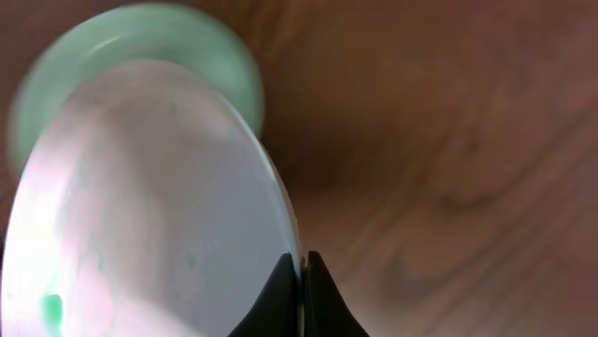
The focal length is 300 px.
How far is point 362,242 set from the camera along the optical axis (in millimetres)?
227

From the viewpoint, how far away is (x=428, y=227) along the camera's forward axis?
0.750ft

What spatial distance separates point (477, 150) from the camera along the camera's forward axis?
240 millimetres

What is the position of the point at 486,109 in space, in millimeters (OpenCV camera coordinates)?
(156, -47, 246)

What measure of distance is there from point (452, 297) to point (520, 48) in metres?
0.215

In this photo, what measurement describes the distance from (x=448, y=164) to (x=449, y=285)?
90 mm

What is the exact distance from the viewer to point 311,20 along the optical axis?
0.267 m

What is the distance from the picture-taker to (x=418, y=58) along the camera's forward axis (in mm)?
257

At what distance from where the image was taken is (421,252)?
0.738ft

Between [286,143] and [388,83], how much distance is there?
9.9 cm

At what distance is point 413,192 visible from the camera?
0.234 m

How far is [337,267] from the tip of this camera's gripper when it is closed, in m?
0.138

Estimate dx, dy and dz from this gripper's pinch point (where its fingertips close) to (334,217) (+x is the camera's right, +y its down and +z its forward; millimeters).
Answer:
(30, 3, 137)

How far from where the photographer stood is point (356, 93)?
252 mm

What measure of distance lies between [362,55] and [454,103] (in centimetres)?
8.6

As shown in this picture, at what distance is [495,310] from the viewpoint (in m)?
0.216

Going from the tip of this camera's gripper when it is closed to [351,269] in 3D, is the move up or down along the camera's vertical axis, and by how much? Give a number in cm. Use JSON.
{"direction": "down", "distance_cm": 4.0}

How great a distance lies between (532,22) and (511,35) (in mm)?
23

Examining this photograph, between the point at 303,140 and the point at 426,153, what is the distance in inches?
3.88

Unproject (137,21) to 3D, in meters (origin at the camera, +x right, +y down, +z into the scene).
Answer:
(-0.130, -0.119, 0.246)

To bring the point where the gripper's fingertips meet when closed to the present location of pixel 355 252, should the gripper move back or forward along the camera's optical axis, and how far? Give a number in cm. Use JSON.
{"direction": "forward", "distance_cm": 13.1}

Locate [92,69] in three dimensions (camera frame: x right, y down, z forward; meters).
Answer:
(-0.168, -0.080, 0.247)
